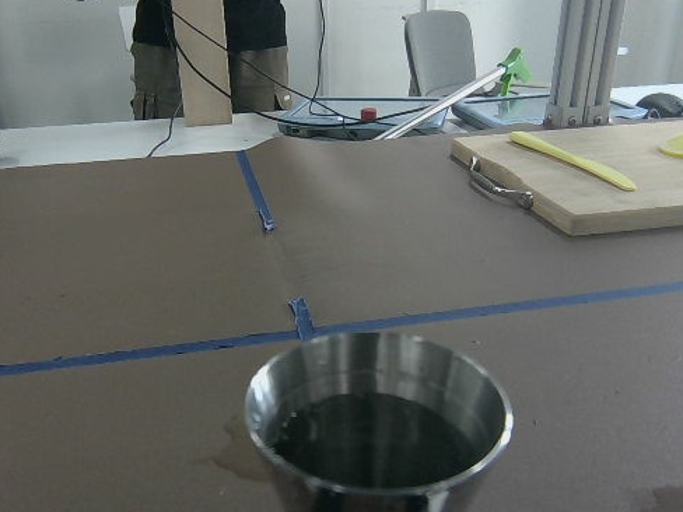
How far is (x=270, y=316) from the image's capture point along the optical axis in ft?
1.258

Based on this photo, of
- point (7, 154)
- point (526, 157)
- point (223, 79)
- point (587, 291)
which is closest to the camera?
point (587, 291)

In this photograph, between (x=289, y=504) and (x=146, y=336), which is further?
(x=146, y=336)

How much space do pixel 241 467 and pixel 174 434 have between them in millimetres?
39

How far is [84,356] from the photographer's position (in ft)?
1.138

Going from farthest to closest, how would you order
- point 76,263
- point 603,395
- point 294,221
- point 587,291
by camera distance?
point 294,221 > point 76,263 > point 587,291 > point 603,395

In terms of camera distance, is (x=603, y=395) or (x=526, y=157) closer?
(x=603, y=395)

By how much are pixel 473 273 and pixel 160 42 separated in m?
1.333

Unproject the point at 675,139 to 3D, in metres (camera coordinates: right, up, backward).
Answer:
(0.317, 0.111, -0.638)

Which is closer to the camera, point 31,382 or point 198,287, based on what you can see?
point 31,382

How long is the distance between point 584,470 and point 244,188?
414 millimetres

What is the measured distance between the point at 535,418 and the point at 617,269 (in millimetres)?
181

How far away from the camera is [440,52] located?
2.150m

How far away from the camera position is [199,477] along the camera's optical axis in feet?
0.863

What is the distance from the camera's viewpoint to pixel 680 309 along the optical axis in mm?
389

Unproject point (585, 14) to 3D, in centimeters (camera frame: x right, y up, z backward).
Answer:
(26.1, 25.9, -72.0)

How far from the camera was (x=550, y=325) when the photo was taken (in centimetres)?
37.4

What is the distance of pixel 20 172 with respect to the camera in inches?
25.85

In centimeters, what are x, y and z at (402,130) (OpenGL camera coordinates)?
(9.7, 20.0, -105.5)

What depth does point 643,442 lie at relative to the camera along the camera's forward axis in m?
0.284

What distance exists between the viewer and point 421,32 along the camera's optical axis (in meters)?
2.064

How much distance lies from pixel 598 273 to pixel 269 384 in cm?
34.7

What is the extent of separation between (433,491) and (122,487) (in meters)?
0.178
